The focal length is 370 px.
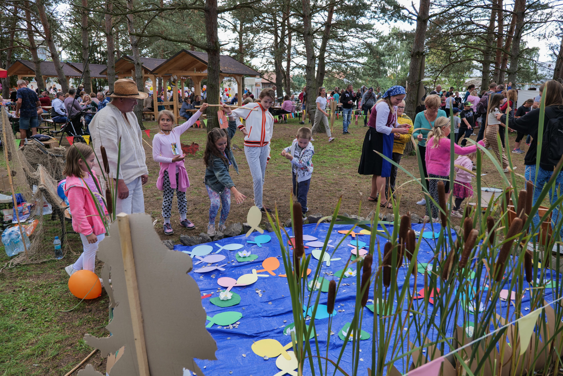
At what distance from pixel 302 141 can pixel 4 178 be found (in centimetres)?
371

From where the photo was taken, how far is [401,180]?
19.6 feet

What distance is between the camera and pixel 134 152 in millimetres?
2889

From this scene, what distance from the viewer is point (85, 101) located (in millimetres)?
11180

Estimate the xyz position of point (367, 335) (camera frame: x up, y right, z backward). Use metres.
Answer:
(-0.96, 0.56, -2.40)

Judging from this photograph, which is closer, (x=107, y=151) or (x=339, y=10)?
(x=107, y=151)

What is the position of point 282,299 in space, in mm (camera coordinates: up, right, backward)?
(-861, 6, -2855)

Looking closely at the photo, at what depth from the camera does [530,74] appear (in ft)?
53.5

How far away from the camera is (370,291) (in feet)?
8.50

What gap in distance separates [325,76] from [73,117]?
3096 cm

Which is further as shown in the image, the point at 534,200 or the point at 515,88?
the point at 515,88

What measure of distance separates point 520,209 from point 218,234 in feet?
11.1

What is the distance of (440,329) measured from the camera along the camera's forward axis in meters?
0.88

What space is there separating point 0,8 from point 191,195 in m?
14.6

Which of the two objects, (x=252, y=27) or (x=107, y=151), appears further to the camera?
(x=252, y=27)

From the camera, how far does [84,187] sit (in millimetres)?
2752

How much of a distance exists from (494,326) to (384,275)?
68 cm

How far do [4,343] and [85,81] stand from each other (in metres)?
13.9

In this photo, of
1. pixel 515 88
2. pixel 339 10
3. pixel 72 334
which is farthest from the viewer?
pixel 339 10

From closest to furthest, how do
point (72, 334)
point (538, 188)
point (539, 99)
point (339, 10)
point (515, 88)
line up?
point (72, 334)
point (538, 188)
point (539, 99)
point (515, 88)
point (339, 10)

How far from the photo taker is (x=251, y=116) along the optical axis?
14.4ft

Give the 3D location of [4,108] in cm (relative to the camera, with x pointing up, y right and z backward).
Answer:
(66, -231, -305)

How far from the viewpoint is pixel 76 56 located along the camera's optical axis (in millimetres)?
26234
